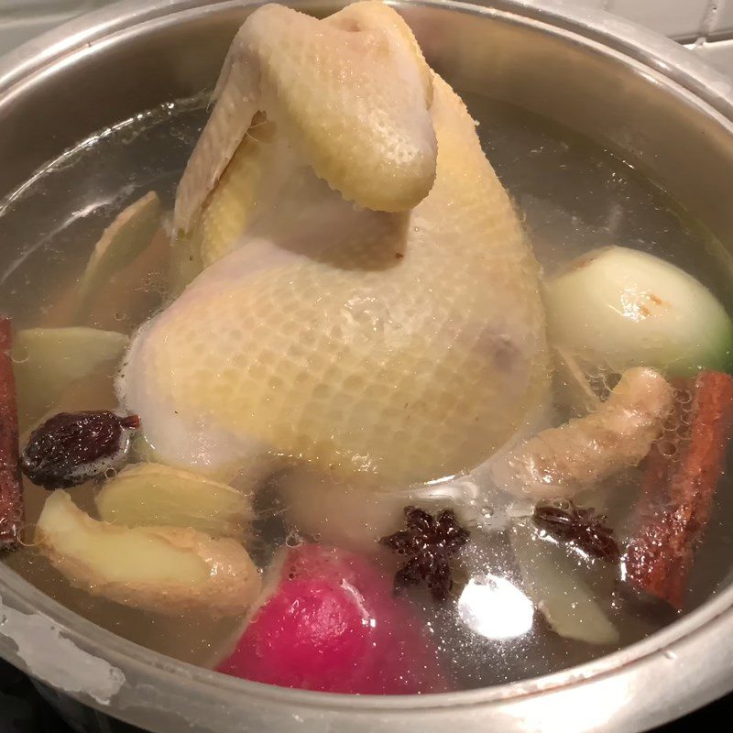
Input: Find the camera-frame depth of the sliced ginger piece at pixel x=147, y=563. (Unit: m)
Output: Close to 0.330 m.
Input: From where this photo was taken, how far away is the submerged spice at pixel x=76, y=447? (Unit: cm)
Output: It's about 36.4 cm away.
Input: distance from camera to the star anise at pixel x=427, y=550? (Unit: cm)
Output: That's 35.8 cm.
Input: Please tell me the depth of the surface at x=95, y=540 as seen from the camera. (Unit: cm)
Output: 33.5 cm, roughly.
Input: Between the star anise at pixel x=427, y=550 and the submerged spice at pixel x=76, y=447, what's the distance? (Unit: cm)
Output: Approximately 11.0 cm.
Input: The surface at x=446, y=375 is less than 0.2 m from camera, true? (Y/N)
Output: N
